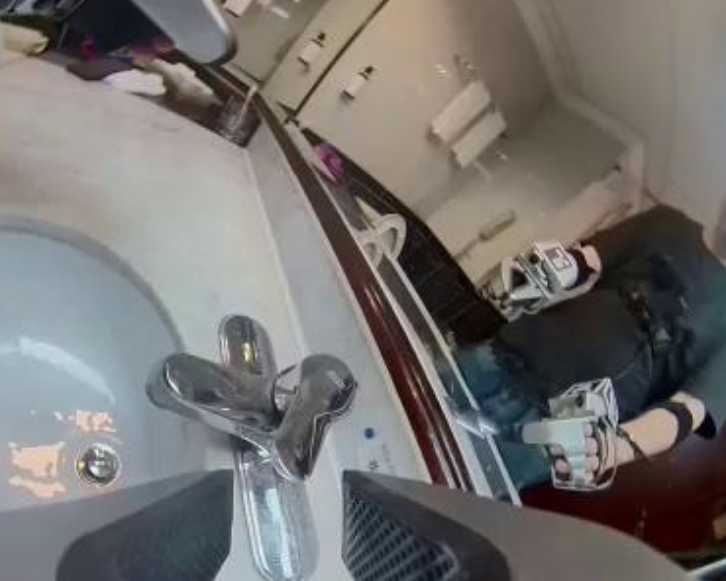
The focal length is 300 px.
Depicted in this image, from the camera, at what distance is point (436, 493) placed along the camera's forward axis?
0.081m

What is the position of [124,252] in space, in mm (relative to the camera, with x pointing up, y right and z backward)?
(48, -248, -251)

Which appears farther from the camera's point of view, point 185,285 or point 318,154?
point 318,154

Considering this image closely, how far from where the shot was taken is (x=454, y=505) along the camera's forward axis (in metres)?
0.071

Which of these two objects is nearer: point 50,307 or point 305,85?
point 50,307

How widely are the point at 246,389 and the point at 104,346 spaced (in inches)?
8.22

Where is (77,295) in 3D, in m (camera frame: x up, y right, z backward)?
(0.002, -0.301, -0.226)

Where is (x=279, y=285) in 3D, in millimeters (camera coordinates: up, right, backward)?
(8, -123, -430)

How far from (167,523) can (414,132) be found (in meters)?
1.784

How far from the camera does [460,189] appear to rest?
1.933 m

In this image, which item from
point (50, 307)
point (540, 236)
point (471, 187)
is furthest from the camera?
point (471, 187)

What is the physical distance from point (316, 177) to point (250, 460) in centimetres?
42.5

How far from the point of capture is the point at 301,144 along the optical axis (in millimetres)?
588

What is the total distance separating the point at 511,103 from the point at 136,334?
2086 millimetres

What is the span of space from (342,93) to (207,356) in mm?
1414

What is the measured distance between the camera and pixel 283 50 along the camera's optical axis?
1097 mm

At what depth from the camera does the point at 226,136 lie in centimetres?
72.0

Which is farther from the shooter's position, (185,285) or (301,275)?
(301,275)

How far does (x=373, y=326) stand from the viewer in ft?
1.032

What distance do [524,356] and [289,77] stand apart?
136.1 cm

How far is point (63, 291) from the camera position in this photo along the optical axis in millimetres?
217

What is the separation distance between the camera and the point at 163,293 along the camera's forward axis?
10.24 inches

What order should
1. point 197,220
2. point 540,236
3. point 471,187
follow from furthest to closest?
1. point 471,187
2. point 540,236
3. point 197,220
